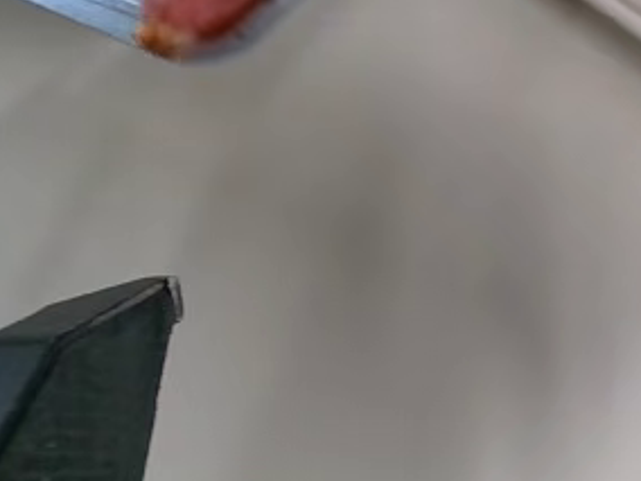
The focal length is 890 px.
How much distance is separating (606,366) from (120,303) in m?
0.187

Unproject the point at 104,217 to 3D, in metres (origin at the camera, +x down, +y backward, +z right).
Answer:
(-0.007, -0.296, -0.067)

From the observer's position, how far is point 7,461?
0.068m

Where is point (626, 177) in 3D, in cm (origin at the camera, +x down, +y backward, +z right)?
(-2.2, -30.0, 10.7)

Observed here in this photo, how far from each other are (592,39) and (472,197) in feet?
0.335

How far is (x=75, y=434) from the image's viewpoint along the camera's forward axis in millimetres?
78

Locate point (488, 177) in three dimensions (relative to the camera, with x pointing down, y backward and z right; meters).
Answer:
(-0.022, -0.304, 0.058)

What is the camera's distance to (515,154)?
312mm

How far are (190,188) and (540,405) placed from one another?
0.444 ft

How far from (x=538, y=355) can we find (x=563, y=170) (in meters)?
0.082

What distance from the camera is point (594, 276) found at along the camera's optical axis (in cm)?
27.1

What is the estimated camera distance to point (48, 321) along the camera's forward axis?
0.283 ft

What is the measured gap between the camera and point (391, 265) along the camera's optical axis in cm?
28.0

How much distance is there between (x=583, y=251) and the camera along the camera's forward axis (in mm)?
279

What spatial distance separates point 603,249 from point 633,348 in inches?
1.61

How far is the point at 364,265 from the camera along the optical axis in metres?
0.281

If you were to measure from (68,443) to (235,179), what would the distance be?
0.232m

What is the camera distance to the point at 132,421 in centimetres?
9.0
